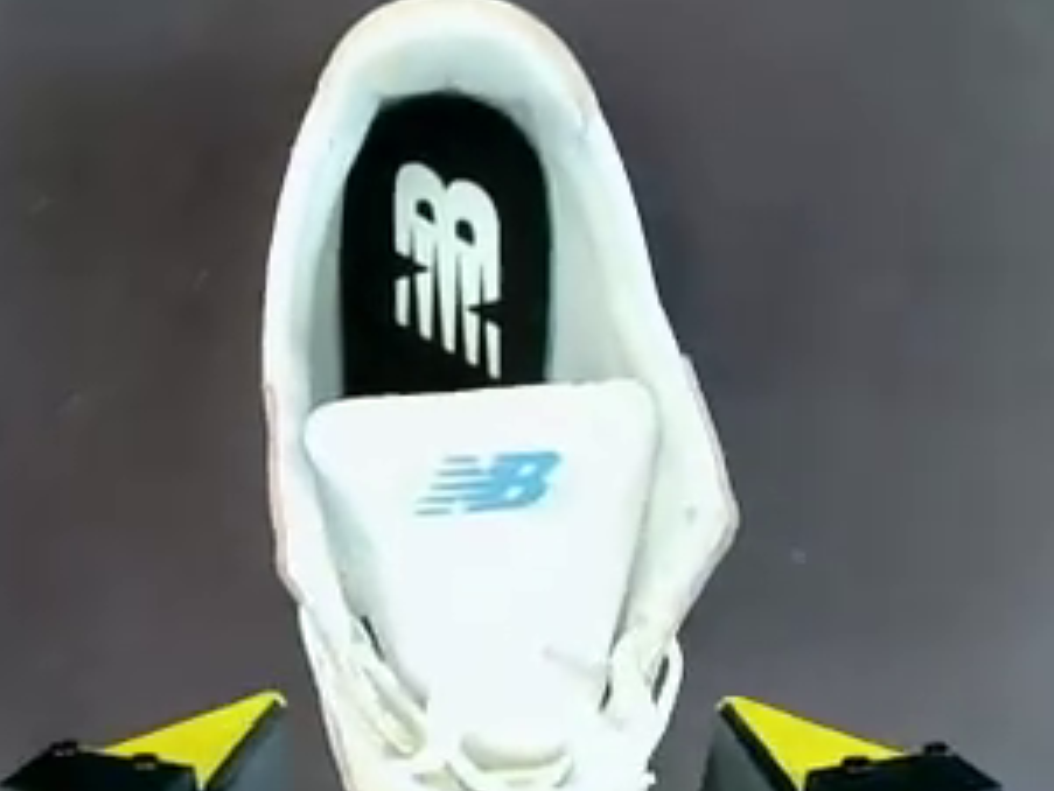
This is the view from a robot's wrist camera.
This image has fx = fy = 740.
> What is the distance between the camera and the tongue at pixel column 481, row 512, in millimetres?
roughly 153 mm
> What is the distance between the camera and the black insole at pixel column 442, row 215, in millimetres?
roughly 197 mm
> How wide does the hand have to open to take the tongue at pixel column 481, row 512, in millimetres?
roughly 63 mm
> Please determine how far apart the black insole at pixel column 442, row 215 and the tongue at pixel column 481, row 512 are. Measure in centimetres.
roughly 8.9 cm
